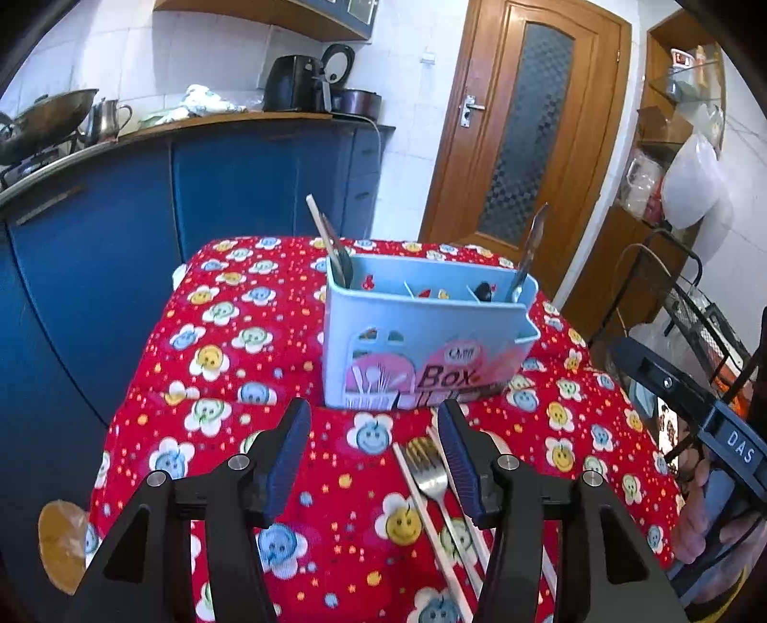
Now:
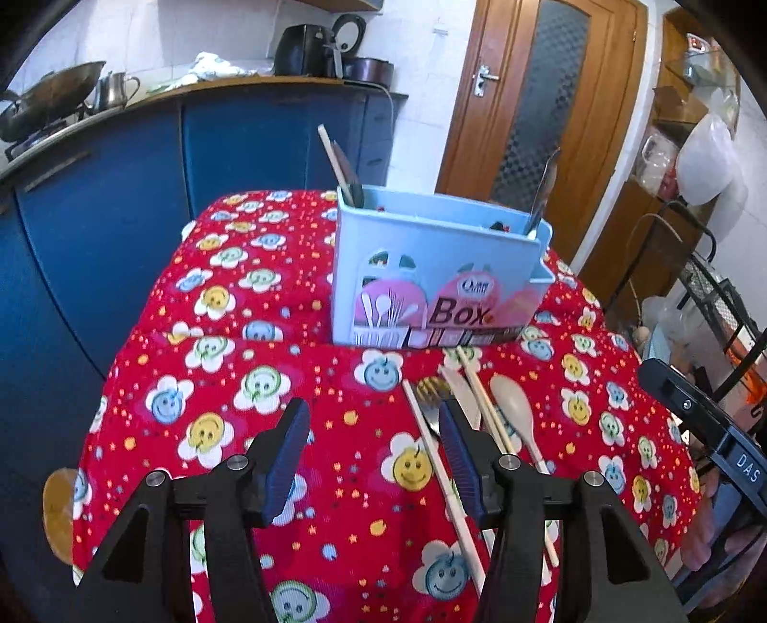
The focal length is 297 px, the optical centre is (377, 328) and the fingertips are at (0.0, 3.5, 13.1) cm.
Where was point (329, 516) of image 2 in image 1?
[329, 570]
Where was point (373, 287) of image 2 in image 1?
[363, 360]
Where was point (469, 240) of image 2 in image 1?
[454, 313]
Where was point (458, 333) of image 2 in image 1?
[445, 394]
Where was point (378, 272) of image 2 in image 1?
[367, 346]
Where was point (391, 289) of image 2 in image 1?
[380, 362]
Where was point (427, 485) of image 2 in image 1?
[417, 540]
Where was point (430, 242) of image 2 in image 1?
[417, 318]
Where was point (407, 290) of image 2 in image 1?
[396, 362]
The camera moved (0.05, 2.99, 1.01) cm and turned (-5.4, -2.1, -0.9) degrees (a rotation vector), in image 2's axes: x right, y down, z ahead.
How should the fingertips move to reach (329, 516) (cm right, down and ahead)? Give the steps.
In image 1: (329, 570)
Lens distortion: too large to triangulate
Estimated depth ≈ 14.2 cm
Right of the camera ≈ -2.7 cm
Down from the camera ≈ 10.7 cm
Offset = (right, down, depth) - fingertips = (-2.7, 10.7, 14.2) - (0.0, 3.5, 13.1) = (-2.7, 7.2, 1.1) cm
Between the fingers? no
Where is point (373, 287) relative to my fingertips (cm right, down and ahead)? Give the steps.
In image 1: (363, 360)
Lens distortion: small
Corrected for the turn = (363, 360) rotated by (5.4, 2.1, 0.9) degrees = (374, 332)
Parallax in y = 332 - 287 = 45 px
Pixels from centre = 332 - 328 = 4 px
Depth = (focal length * move down - pixels from centre * move ahead) / parallax = (297 * 2.99 - 4 * 1.01) / 45 = (888.03 - 4.04) / 45 = 883.99 / 45 = 19.6 cm
Right of the camera = (x - centre x) * depth / focal length = (373 - 377) * 19.6 / 297 = -0.3 cm
Down from the camera = (y - centre y) * depth / focal length = (287 - 328) * 19.6 / 297 = -2.7 cm
Offset = (right, down, depth) - fingertips = (-0.3, -2.7, 19.6) - (0.0, 3.5, 13.1) = (-0.3, -6.2, 6.5) cm
Between the fingers? no
